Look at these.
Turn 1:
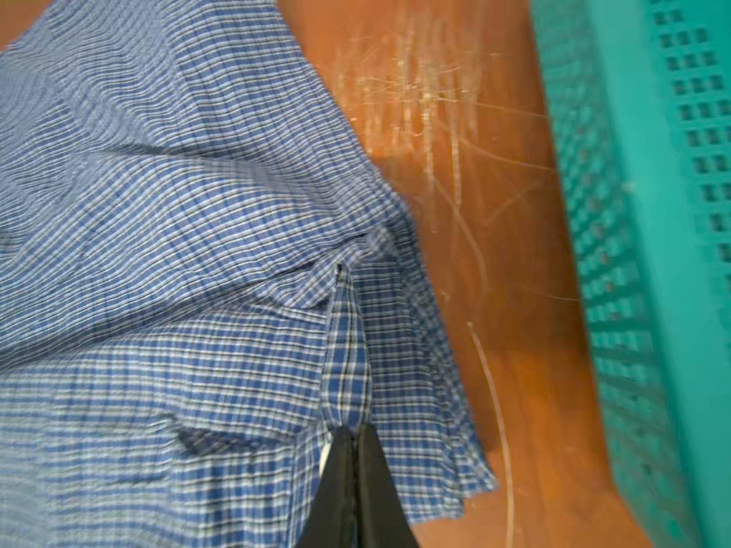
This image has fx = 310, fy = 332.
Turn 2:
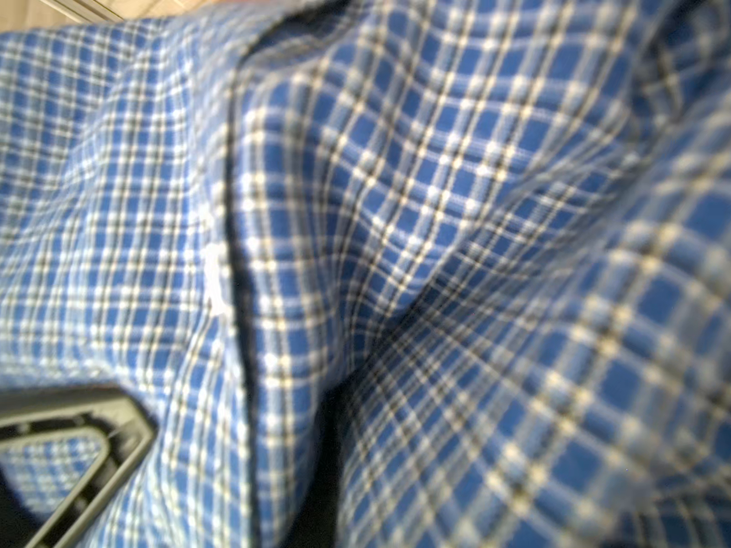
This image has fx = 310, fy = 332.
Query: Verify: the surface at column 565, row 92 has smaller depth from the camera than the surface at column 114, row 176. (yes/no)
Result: yes
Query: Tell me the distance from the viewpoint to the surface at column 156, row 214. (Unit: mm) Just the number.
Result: 77
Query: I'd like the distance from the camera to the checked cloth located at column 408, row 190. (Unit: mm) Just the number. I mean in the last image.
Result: 64
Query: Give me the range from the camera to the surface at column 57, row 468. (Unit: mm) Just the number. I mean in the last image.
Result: 82
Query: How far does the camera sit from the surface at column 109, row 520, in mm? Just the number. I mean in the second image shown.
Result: 76
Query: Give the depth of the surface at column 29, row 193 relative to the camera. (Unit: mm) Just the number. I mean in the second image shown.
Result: 91
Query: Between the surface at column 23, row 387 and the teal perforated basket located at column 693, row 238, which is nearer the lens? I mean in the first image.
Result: teal perforated basket located at column 693, row 238
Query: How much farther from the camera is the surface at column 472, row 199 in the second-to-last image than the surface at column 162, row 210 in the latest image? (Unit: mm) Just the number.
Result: 104
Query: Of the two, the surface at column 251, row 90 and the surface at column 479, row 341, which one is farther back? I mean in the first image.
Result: surface at column 251, row 90
